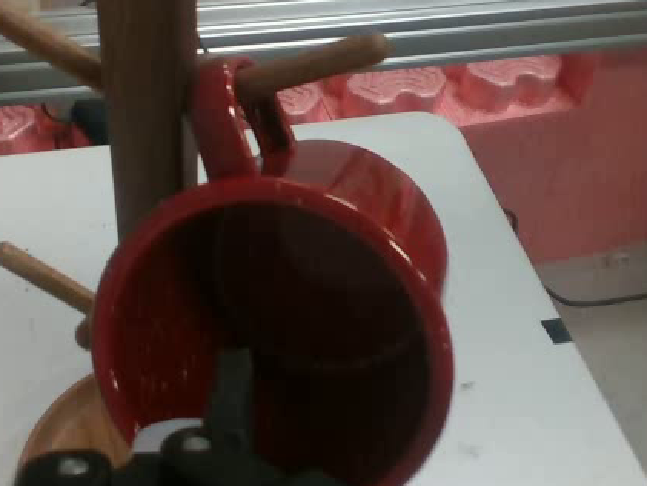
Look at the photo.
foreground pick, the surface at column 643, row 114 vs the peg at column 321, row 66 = The peg at column 321, row 66.
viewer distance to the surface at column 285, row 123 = 299 mm.
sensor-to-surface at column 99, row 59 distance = 267 mm.
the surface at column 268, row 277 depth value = 338 mm.
